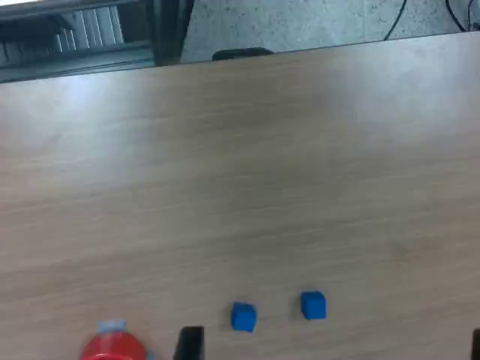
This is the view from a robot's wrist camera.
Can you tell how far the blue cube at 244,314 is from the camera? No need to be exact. Approximately 56 cm.
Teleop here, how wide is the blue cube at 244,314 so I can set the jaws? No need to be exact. Approximately 3 cm.
